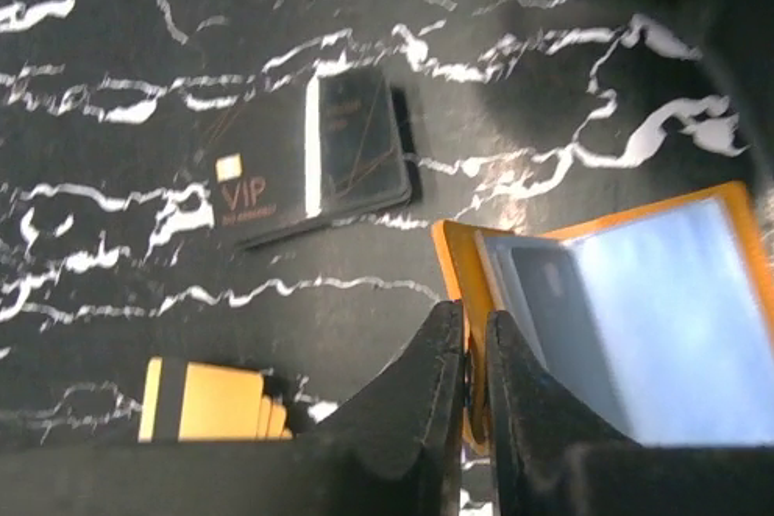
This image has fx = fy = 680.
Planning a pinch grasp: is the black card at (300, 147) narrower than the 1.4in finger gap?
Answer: No
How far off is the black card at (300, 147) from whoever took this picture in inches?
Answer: 11.0
